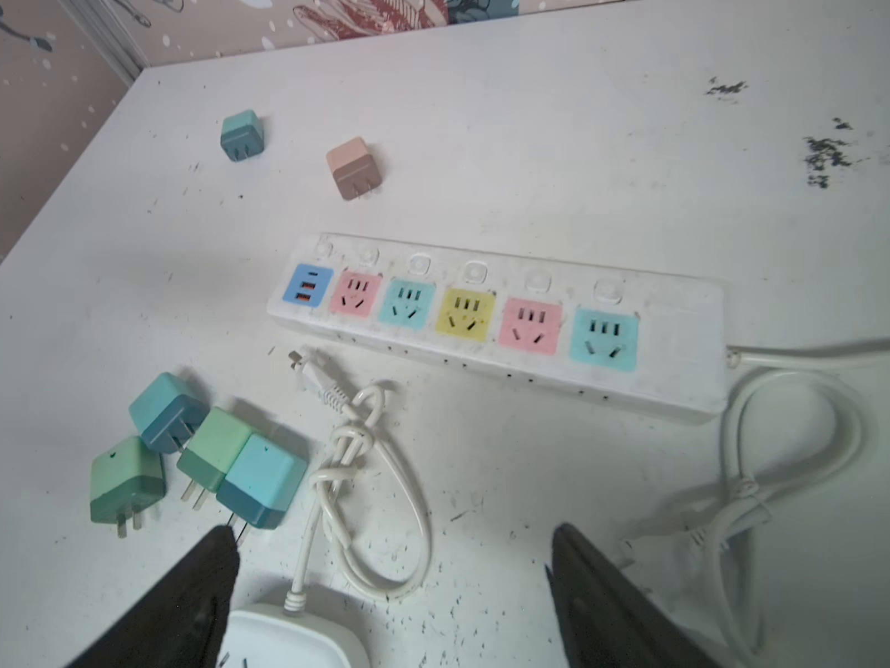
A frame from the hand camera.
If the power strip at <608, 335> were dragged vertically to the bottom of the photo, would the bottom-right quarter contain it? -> yes
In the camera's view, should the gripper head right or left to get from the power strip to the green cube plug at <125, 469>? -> left
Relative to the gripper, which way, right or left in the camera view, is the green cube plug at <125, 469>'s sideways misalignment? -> left
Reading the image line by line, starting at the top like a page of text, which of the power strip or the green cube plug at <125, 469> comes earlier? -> the power strip
